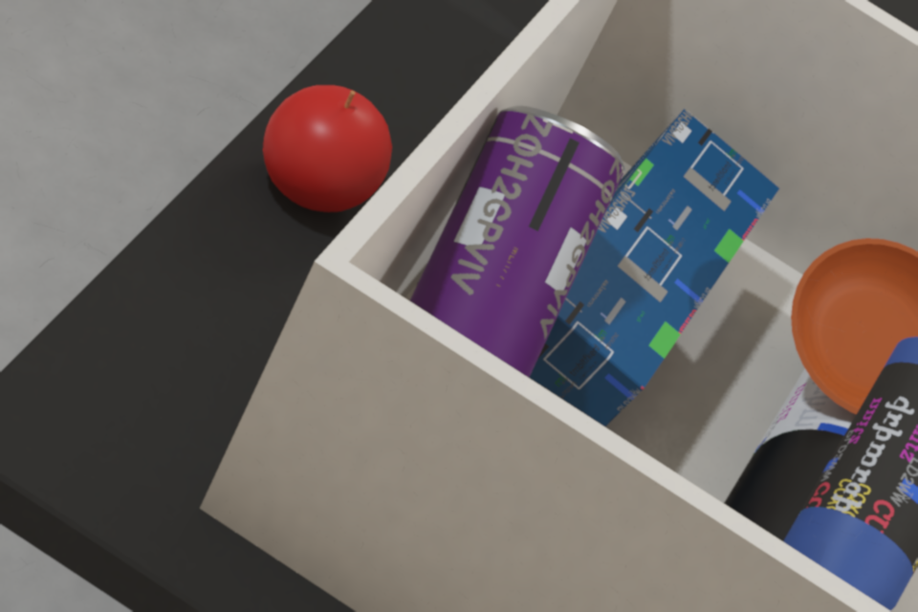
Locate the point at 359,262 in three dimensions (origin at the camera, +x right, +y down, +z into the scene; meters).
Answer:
(-0.043, -0.019, 1.169)

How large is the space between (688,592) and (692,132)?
362 millimetres

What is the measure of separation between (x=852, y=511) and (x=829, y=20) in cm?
33.2

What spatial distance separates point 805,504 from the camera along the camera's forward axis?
121.7 cm

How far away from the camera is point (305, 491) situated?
3.973 ft

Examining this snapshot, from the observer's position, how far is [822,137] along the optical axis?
1.461m

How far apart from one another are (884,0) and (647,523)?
2.299 feet

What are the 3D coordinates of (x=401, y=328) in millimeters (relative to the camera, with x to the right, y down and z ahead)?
(-24, 9, 1133)

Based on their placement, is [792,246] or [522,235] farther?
[792,246]

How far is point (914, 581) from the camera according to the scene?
54.32 inches

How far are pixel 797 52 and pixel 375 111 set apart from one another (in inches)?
9.08

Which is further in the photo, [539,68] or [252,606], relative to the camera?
[539,68]

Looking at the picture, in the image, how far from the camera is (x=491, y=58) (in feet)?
5.094

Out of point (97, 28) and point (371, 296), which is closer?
point (371, 296)

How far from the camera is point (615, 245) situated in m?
1.350

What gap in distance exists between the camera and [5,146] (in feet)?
8.228

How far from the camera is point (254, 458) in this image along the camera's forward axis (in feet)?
3.981

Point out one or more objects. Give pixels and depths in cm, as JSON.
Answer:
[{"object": "bowl", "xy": [854, 315], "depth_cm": 134.0}, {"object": "can", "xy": [519, 233], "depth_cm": 124.4}]
